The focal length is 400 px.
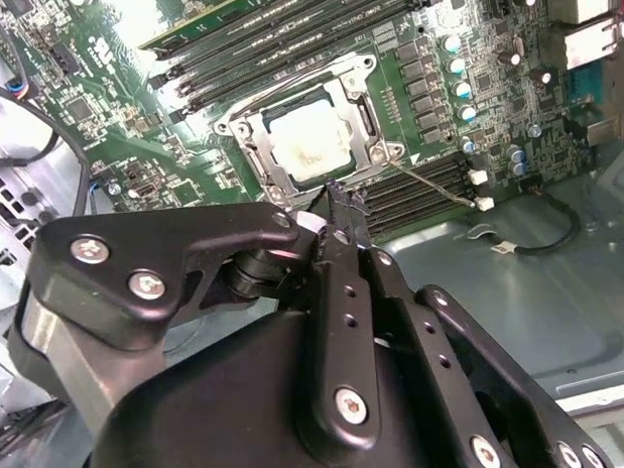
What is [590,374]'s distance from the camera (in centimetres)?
16.0

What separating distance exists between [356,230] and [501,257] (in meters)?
0.139

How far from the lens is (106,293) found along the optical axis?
0.064 m

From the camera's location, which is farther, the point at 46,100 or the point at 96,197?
the point at 96,197

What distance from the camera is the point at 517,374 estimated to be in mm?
96

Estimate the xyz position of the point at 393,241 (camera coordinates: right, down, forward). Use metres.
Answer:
(0.058, 0.005, 0.285)

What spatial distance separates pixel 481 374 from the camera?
9.8 centimetres

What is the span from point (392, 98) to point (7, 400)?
12.14 inches

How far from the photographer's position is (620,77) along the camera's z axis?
203mm

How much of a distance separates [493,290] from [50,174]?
0.296 meters

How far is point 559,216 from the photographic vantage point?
236 mm

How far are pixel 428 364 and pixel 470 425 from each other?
0.013 metres

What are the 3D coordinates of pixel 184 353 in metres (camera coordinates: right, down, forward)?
(-0.089, 0.084, 0.280)

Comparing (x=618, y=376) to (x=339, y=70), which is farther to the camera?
(x=339, y=70)

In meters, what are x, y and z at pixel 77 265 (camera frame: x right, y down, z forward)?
(-0.039, 0.005, 0.065)

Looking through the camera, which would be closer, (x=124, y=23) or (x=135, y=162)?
(x=124, y=23)

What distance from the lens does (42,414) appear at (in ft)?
0.858

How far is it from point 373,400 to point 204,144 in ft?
0.709

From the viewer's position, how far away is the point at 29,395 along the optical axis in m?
0.254

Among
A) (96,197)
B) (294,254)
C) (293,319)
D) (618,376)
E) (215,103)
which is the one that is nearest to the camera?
(293,319)

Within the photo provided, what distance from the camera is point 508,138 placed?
24.6cm

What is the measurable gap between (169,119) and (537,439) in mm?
236

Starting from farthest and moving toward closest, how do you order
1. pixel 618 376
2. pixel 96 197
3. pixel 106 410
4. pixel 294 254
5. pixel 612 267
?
1. pixel 96 197
2. pixel 612 267
3. pixel 618 376
4. pixel 294 254
5. pixel 106 410
